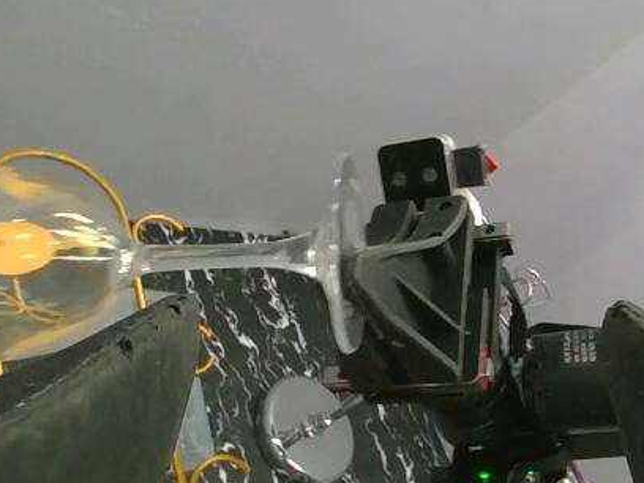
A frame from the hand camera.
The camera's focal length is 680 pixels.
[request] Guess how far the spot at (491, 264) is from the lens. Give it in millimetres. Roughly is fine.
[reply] Approximately 336 millimeters.
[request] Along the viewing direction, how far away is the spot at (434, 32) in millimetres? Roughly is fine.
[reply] It's about 788 millimeters away.
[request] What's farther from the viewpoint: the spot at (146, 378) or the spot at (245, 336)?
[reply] The spot at (245, 336) is further away.
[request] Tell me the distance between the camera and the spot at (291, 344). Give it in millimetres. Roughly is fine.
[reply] About 960 millimeters from the camera.
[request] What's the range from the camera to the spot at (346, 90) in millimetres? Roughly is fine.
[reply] Maybe 832 millimeters.
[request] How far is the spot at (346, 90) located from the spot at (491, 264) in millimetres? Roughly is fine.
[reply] roughly 535 millimeters
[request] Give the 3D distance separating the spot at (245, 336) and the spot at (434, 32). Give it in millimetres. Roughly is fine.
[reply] It comes to 453 millimeters.
